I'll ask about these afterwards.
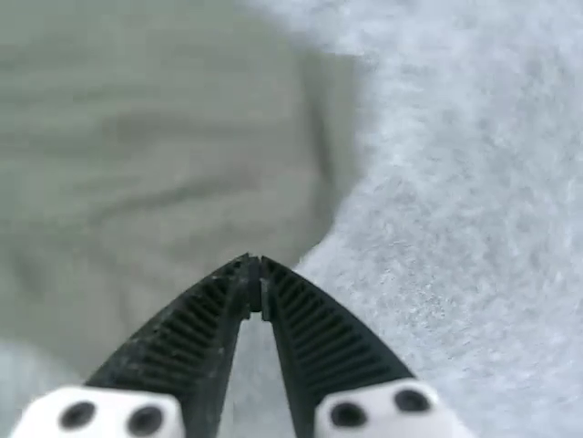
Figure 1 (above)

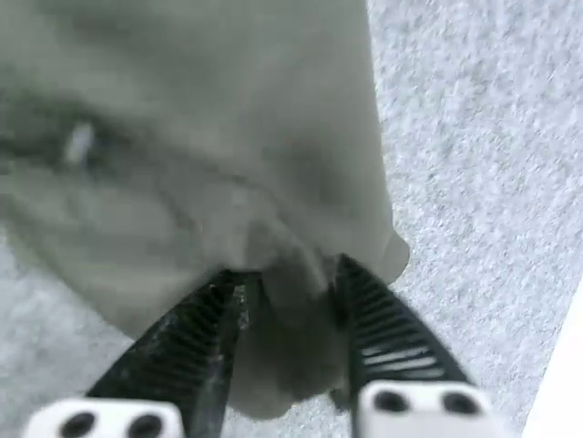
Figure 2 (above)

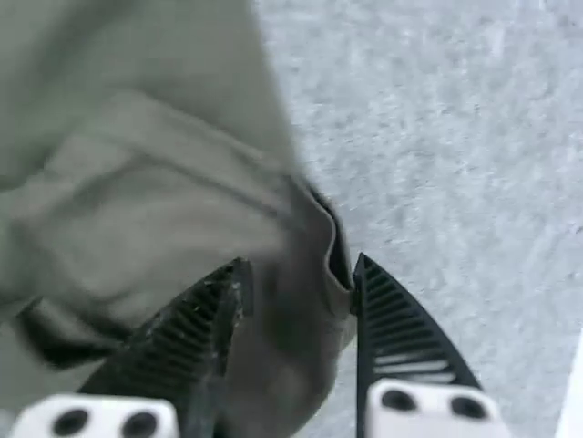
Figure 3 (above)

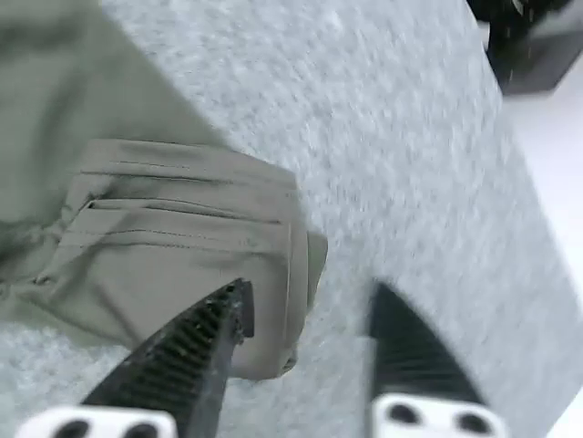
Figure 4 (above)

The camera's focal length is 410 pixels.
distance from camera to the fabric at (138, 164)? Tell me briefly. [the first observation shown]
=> 18.4 centimeters or so.
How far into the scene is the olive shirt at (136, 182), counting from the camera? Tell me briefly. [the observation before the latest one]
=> Depth: 13.7 centimeters.
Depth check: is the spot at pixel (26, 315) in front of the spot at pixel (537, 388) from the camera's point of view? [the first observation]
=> Yes
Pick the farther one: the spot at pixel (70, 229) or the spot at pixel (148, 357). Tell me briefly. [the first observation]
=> The spot at pixel (70, 229) is deeper.
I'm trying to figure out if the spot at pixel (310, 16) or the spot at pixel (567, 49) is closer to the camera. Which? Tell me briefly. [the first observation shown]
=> I'd say the spot at pixel (310, 16).
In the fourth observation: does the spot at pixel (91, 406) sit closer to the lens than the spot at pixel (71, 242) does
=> Yes
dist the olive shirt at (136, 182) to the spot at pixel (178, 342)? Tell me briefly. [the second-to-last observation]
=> Approximately 6.5 centimeters.
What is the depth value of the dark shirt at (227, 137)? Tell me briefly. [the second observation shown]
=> Looks like 13.2 centimeters.
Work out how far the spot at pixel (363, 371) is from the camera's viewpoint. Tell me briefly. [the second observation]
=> Depth: 8.4 centimeters.
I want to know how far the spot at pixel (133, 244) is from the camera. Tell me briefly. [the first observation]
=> Depth: 19.7 centimeters.
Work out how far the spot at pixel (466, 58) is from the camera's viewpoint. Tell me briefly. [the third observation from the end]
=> It's about 17.3 centimeters away.
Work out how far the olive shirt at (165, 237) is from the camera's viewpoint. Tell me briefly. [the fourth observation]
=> It's roughly 21.7 centimeters from the lens.
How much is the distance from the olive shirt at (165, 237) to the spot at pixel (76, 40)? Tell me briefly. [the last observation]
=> Around 10.1 centimeters, point to point.
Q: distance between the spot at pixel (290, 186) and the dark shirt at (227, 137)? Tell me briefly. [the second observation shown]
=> Just about 3.0 centimeters.
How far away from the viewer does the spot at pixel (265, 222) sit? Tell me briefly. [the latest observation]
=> The camera is 23.2 centimeters from the spot at pixel (265, 222).
